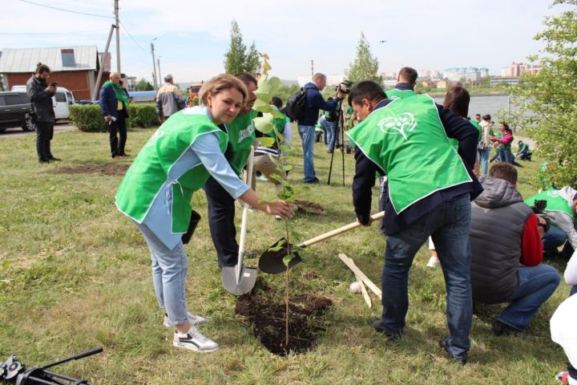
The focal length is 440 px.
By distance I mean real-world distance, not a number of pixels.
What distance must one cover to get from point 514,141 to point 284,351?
2256 centimetres

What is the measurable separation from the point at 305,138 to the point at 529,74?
137 inches

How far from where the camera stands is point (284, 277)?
145 inches

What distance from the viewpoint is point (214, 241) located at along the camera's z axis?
11.2 ft

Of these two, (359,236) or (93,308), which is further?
(359,236)

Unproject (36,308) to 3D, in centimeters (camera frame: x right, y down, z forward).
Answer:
(-174, 80, 300)

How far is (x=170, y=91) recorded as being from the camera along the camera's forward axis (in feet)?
30.3

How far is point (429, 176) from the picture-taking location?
2.38 m

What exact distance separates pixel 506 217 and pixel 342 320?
4.25 feet

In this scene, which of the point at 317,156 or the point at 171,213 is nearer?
the point at 171,213

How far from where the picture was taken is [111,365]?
2428 millimetres

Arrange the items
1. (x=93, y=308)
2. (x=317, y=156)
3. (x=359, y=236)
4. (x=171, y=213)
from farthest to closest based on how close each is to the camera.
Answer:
1. (x=317, y=156)
2. (x=359, y=236)
3. (x=93, y=308)
4. (x=171, y=213)

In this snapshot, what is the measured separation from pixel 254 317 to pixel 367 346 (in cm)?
80

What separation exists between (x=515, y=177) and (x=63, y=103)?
872 inches

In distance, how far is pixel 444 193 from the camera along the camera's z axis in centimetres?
238

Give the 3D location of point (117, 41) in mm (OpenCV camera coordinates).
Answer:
(-10472, -9245, 26656)

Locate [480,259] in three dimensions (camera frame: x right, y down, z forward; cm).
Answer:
(129, 45, 293)

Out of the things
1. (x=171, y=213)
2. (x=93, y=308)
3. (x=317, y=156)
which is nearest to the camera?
(x=171, y=213)

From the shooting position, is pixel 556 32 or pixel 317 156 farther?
pixel 317 156

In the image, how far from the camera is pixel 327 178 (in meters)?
8.35

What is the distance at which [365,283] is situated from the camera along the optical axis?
357 centimetres

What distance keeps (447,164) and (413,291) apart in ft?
4.87

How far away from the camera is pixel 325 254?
4242mm
